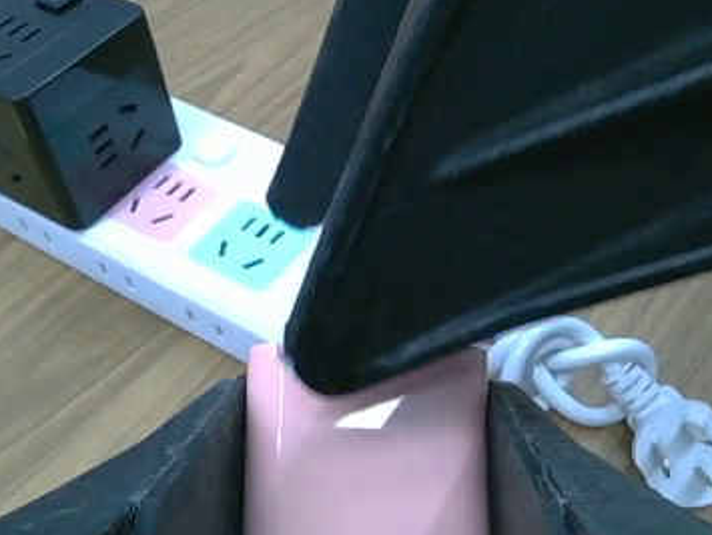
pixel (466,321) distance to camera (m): 0.109
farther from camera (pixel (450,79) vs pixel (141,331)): pixel (141,331)
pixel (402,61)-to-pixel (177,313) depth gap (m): 0.185
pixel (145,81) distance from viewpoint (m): 0.282
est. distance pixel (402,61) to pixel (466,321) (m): 0.036
